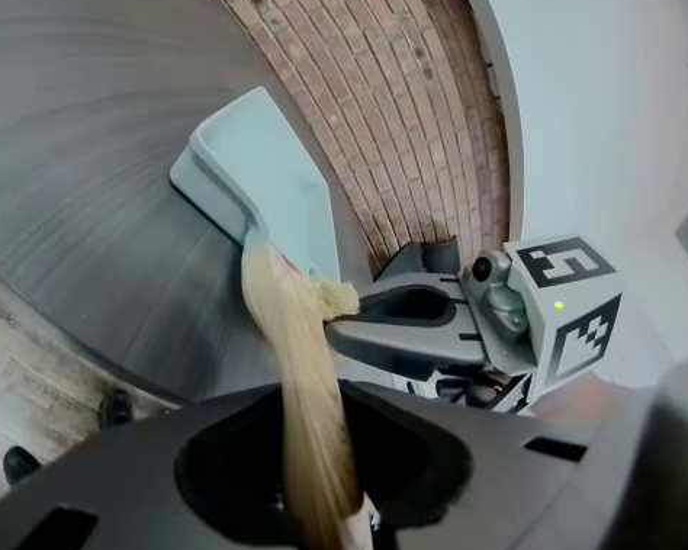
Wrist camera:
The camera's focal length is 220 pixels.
Q: what depth is pixel <366, 187> at
A: 32.3 inches.
Q: From the viewpoint of this shot, is pixel <473, 148> under 20 inches away?
A: No.
Q: Compute the depth of pixel <145, 182> in camera coordinates.
A: 3.1 inches.
Q: Range to pixel <373, 266>?
A: 43.2 inches.
Q: Which is nearer to the camera, would you say: pixel <359, 322> or pixel <446, 113>?
A: Pixel <359, 322>.
Q: Taking 70 inches as the threshold, is pixel <412, 256> beyond it from the camera?
A: No.
